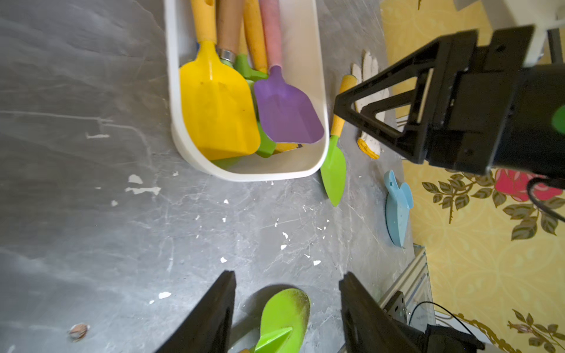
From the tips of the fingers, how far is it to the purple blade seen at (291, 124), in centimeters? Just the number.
15.3
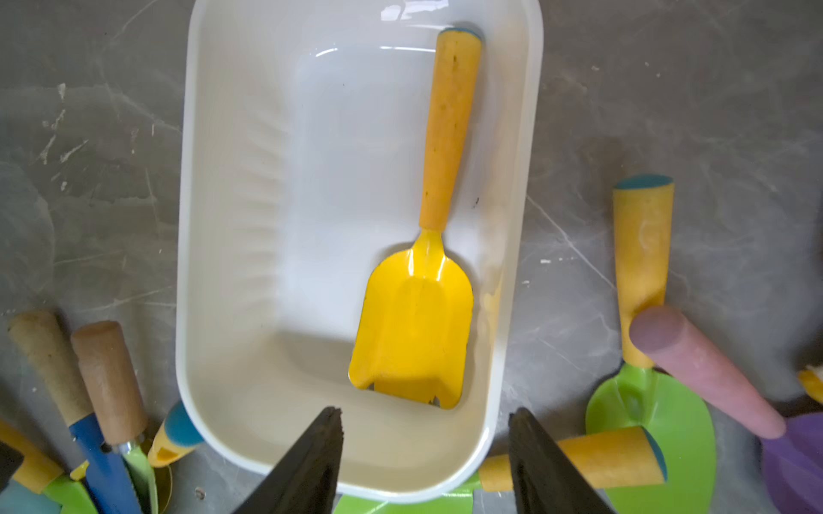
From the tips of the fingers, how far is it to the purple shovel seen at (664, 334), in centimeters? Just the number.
12.9
